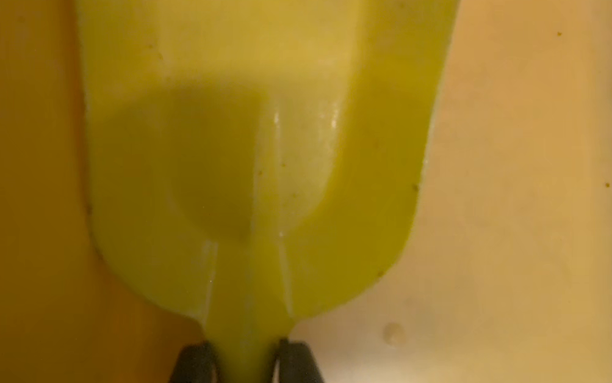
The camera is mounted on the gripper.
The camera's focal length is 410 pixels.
- Kindly provide the distance between the surface at (303, 8) and the pale yellow plastic shovel at (262, 70). [millimetres]
- 15 millimetres
- Kindly provide the distance between the surface at (275, 18) and the surface at (587, 270). [millimetres]
- 109 millimetres
- Kindly provide the distance between the surface at (346, 7) and the surface at (569, 111). [millimetres]
- 76 millimetres
- Kindly provide the distance between the surface at (205, 313) and the surface at (576, 41). [millimetres]
- 120 millimetres
